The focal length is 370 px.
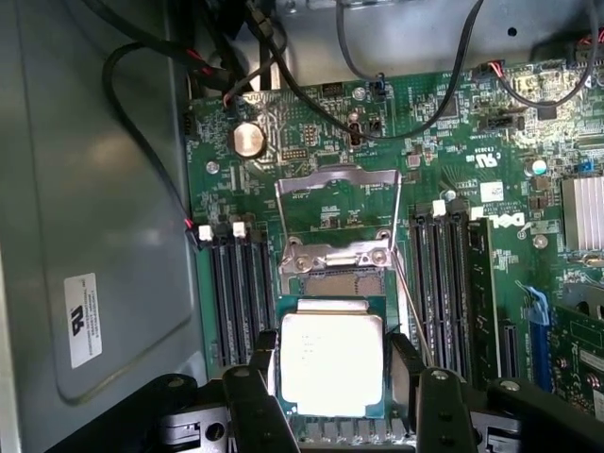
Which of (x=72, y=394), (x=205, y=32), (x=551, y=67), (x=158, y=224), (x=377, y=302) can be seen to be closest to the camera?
(x=72, y=394)

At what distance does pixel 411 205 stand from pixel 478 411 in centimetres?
14.9

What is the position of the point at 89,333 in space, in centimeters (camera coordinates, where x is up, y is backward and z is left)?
(-3.7, -13.0, 7.5)

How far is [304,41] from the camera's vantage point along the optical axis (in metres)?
0.240

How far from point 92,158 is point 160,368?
10.5 centimetres

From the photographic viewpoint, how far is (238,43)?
24.7 cm

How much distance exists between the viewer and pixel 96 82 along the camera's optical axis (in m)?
0.147

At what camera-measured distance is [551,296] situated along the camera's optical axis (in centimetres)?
22.2

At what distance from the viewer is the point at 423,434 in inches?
2.89

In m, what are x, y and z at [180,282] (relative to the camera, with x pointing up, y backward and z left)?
(-0.030, -0.215, 0.070)

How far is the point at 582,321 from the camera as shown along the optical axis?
18.1cm

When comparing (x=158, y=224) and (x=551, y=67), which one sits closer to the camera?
(x=158, y=224)

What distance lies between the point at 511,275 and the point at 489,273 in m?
0.041

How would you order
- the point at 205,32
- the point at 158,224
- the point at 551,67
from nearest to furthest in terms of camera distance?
the point at 158,224 < the point at 551,67 < the point at 205,32

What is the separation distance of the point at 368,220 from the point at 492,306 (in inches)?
3.24

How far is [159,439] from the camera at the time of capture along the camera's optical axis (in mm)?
88

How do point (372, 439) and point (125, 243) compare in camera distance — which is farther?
point (372, 439)

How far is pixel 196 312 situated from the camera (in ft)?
0.762

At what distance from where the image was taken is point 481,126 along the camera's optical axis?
0.221 metres

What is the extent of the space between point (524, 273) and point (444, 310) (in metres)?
0.053

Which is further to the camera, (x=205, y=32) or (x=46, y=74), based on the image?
(x=205, y=32)

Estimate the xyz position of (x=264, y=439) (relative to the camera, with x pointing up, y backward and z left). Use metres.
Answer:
(-0.041, -0.072, 0.007)

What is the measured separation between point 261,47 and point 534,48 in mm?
174
